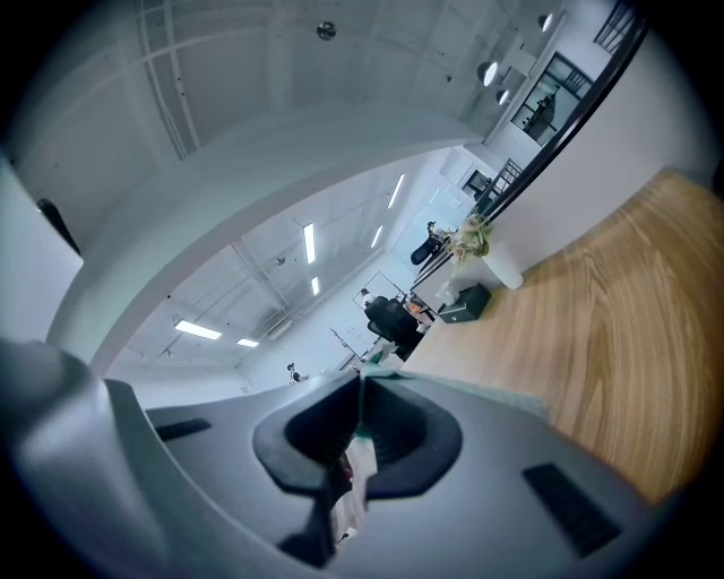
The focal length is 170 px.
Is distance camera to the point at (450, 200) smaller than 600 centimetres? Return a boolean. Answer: true
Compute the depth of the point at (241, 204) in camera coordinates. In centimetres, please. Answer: 96.6 centimetres
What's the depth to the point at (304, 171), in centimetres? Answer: 118.9 centimetres
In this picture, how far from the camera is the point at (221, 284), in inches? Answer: 106.6 inches
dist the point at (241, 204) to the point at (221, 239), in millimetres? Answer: 284 millimetres
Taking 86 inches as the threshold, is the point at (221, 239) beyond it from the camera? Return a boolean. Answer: false
